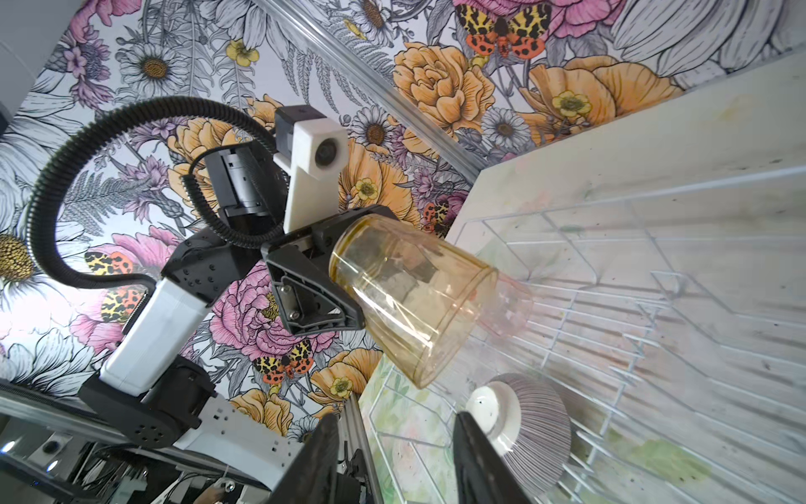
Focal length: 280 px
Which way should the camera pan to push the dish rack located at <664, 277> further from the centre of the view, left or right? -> left
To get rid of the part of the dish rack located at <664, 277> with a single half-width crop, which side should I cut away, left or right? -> right
